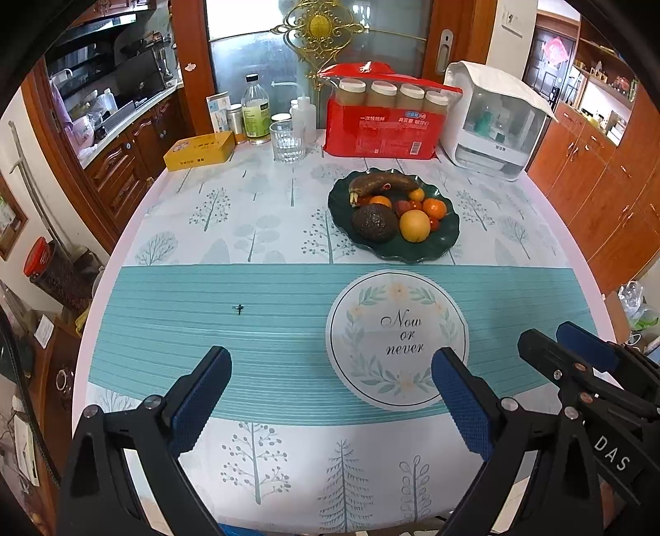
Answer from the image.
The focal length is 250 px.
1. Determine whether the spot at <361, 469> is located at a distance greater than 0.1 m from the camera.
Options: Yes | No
Yes
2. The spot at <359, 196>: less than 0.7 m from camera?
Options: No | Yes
Yes
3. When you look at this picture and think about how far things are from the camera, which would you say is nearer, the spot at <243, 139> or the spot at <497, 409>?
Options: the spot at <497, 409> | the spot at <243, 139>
the spot at <497, 409>
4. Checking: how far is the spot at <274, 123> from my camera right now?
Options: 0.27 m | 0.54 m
0.54 m
